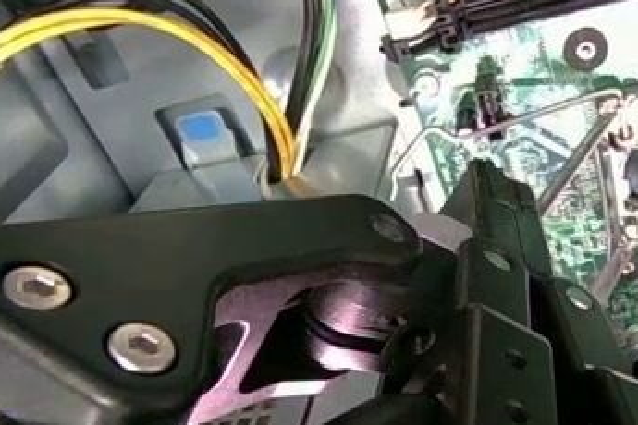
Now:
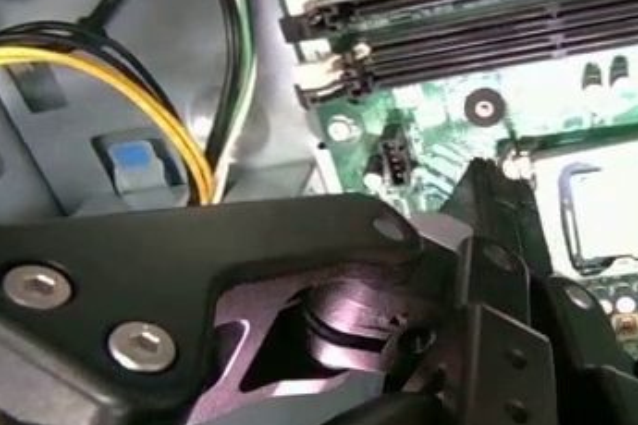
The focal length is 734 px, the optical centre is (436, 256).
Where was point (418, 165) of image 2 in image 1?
[513, 117]
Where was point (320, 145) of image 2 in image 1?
[404, 102]
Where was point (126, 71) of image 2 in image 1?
[204, 27]
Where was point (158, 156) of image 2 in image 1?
[227, 126]
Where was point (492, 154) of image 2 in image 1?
[590, 103]
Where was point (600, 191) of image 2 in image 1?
out of view
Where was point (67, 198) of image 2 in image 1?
[133, 178]
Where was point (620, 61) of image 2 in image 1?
out of view
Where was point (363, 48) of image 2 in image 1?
out of view
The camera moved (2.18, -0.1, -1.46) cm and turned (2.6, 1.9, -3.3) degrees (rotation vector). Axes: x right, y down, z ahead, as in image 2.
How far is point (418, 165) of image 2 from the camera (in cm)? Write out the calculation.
In image 1: (513, 117)
Lens distortion: small
Corrected for the turn = (513, 117) rotated by (-2.6, -1.9, 3.3) degrees = (495, 155)
Shift in x = 495 − 418 = 77 px
Pixels from centre = 495 − 436 = 59 px
Depth = (focal length × move right − pixels from centre × move ahead) / shift = (734 × 2.18 − 59 × (-1.46)) / 77 = (1600.12 − (-86.14)) / 77 = 1686.26 / 77 = 21.9 cm
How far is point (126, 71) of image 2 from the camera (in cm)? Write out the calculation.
In image 1: (204, 27)
Lens distortion: small
Corrected for the turn = (204, 27) rotated by (-2.6, -1.9, 3.3) degrees = (193, 47)
Shift in x = 193 − 126 = 67 px
Pixels from centre = 193 − 436 = -243 px
Depth = (focal length × move right − pixels from centre × move ahead) / shift = (734 × 2.18 − (-243) × (-1.46)) / 67 = (1600.12 − 354.78) / 67 = 1245.34 / 67 = 18.6 cm
